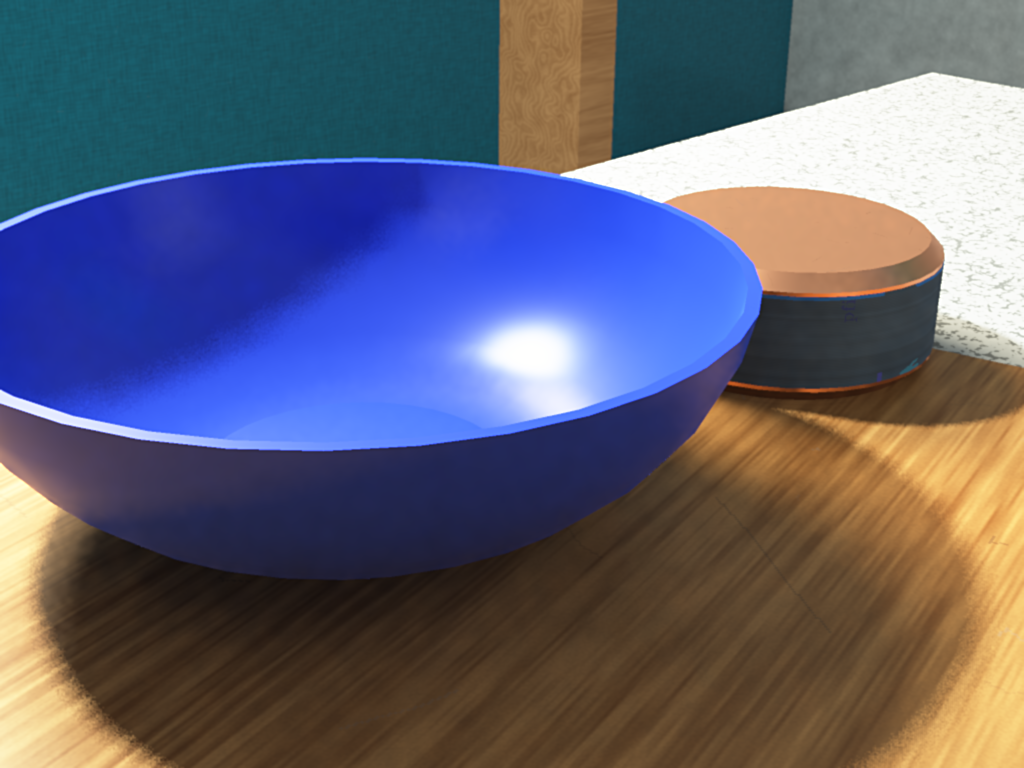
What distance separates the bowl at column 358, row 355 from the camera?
38.4cm
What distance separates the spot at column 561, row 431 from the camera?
24.9cm
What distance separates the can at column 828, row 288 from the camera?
36.7cm
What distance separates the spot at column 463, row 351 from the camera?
38.2cm
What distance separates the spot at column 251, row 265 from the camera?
38.9cm
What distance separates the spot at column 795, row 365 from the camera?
37.5cm
